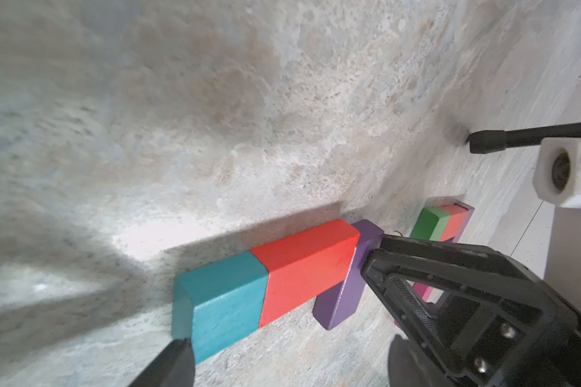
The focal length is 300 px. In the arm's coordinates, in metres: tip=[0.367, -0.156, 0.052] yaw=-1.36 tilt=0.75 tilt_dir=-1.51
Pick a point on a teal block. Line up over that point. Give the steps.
Teal block: at (225, 299)
Going straight down, the gripper lands at: (251, 302)
Gap right in the picture ≈ -0.009 m
Gap up in the picture ≈ 0.010 m
Picture right, in the arm's axes = (cos(yaw), sin(yaw)) = (cos(-1.36), sin(-1.36)) = (0.209, -0.978)
Picture up, in the arm's axes = (-sin(yaw), cos(yaw)) = (0.978, 0.209)
Move = gap right × picture right + gap up × picture up = -0.009 × (0.209, -0.978) + 0.010 × (0.978, 0.209) = (0.008, 0.011) m
Target = tip + move = (0.367, -0.156) + (0.008, 0.011) = (0.375, -0.145) m
Length of the move = √(0.008² + 0.011²) = 0.014 m
Lined up already (within 0.02 m)? 0.014 < 0.02, so yes
